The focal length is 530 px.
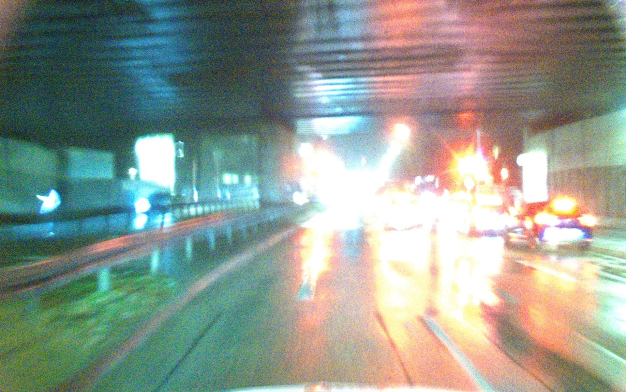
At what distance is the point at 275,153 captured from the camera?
27798mm

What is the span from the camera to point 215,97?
68.0 ft

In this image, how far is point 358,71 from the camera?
1639 centimetres

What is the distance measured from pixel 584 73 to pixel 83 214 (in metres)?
16.4

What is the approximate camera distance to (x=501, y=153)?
5575 cm

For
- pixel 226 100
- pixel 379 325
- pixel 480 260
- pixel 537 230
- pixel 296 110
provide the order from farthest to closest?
pixel 296 110
pixel 226 100
pixel 537 230
pixel 480 260
pixel 379 325

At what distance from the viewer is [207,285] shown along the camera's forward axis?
838 centimetres

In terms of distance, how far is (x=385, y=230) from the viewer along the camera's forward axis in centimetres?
2318

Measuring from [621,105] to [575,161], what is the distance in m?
3.71

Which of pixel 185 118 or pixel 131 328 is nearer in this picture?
pixel 131 328

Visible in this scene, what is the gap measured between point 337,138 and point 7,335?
37417 mm

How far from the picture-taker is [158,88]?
18.8 meters

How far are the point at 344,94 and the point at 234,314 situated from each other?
45.9 ft

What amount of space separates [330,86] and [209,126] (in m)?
13.4

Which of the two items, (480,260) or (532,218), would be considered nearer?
(480,260)

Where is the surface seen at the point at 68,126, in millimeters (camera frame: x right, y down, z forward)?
(-15006, -3767, 31602)

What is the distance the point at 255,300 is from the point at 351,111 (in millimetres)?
17887

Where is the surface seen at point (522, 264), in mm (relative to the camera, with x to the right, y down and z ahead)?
(4799, 1607, 12350)

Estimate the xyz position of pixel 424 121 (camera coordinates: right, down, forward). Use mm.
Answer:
(5602, -3595, 27720)

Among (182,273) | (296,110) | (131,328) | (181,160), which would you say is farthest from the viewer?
(181,160)

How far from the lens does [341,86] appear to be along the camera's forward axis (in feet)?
60.4

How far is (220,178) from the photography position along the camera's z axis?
2858 inches
